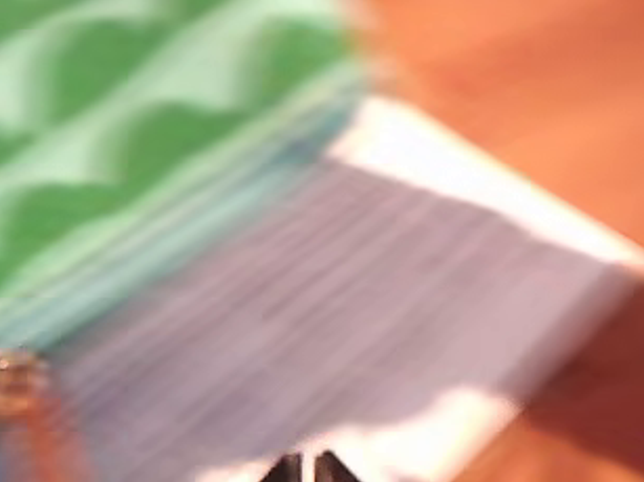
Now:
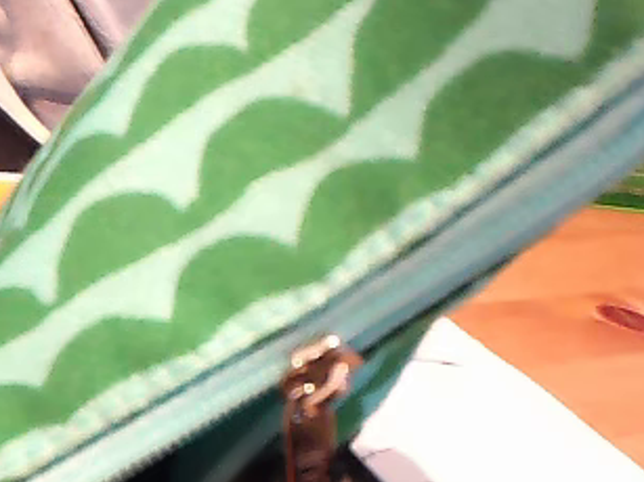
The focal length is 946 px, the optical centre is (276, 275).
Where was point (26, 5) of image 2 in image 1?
out of view
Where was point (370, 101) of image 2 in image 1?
moved
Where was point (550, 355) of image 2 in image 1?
hidden
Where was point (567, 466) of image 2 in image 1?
hidden
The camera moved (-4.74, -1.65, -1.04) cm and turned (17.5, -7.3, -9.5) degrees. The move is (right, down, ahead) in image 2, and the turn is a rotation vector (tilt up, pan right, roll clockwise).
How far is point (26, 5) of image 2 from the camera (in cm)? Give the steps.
Same point in image 1: out of view, so can't triangulate
Depth by eye ≈ 39.5 cm
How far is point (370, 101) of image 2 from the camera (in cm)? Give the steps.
Same point in image 1: it moved, so can't triangulate
Depth by eye ≈ 9.3 cm
